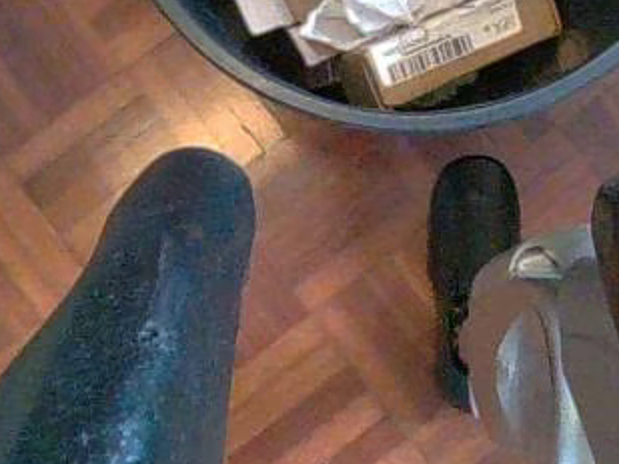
### What's the distance to the point at (123, 57) from the camera position?
66.8 centimeters

### Which one is more in the foreground, the point at (513, 163) or the point at (583, 19)?
the point at (583, 19)

### Looking at this photo, what's the depth of the point at (349, 443)?
66.0 centimeters

### The point at (65, 139) — depth?
67.3 centimeters

### Based on this photo, what's the distance between the point at (513, 163) and the point at (123, 57)?
33.3 centimeters

### Determine whether the point at (511, 269) is positioned farther from the camera than the point at (69, 227). (Y/N)
N

